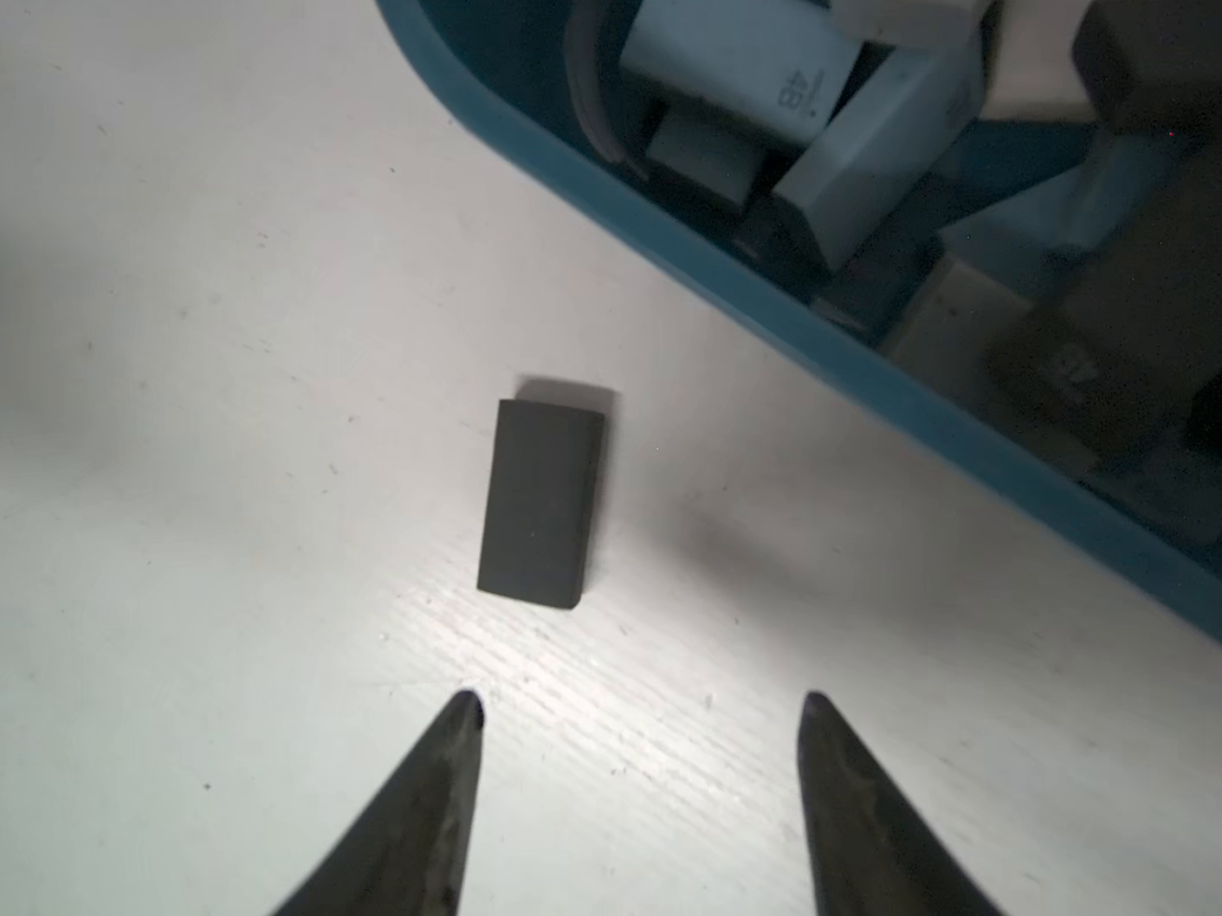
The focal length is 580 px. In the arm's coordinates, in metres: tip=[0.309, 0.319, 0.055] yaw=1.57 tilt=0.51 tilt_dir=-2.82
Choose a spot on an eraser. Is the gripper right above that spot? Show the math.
Eraser: pixel (540, 506)
Going straight down, the gripper lands at: (667, 616)
Offset right in the picture: about -0.030 m
Offset up in the picture: about 0.026 m
Picture right, in the arm's axes = (cos(yaw), sin(yaw)) = (cos(1.57), sin(1.57)) = (0.001, 1.000)
Picture up, in the arm's axes = (-sin(yaw), cos(yaw)) = (-1.000, 0.001)
Move = offset right * picture right + offset up * picture up = -0.030 * (0.001, 1.000) + 0.026 * (-1.000, 0.001) = (-0.026, -0.030) m
New position = tip + move = (0.309, 0.319) + (-0.026, -0.030) = (0.283, 0.289) m
Distance to move = sqrt((-0.026)^2 + (-0.030)^2) = 0.040 m
Lined up (within 0.02 m)? 0.040 >= 0.02, so no
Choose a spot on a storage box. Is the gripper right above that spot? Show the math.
Storage box: pixel (1051, 482)
Going straight down, the gripper lands at: (667, 616)
Offset right in the picture: about 0.054 m
Offset up in the picture: about 0.040 m
Picture right, in the arm's axes = (cos(yaw), sin(yaw)) = (cos(1.57), sin(1.57)) = (0.001, 1.000)
Picture up, in the arm's axes = (-sin(yaw), cos(yaw)) = (-1.000, 0.001)
Move = offset right * picture right + offset up * picture up = 0.054 * (0.001, 1.000) + 0.040 * (-1.000, 0.001) = (-0.040, 0.054) m
New position = tip + move = (0.309, 0.319) + (-0.040, 0.054) = (0.269, 0.373) m
Distance to move = sqrt((-0.040)^2 + 0.054^2) = 0.067 m
Lined up (within 0.02 m)? 0.067 >= 0.02, so no
